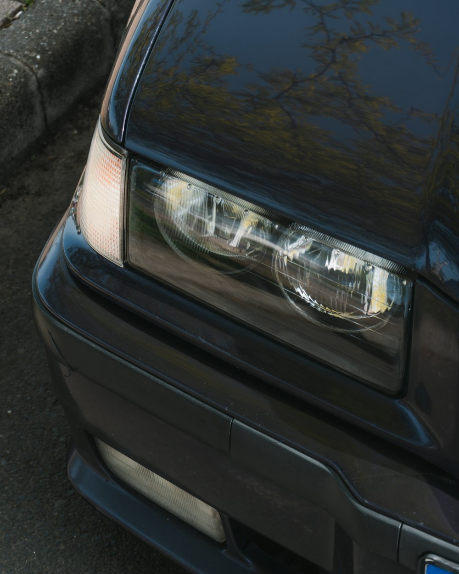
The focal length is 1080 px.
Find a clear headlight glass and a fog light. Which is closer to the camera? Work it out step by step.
Clear headlight glass: at (272, 273), depth ≈ 124.8 cm
Fog light: at (163, 492), depth ≈ 147.3 cm
Compare the depths: 124.8 < 147.3
Closer: clear headlight glass
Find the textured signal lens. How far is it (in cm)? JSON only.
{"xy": [103, 199], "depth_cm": 135.5}
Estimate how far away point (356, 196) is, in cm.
120.1
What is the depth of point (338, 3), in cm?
134.3
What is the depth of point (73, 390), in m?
1.42
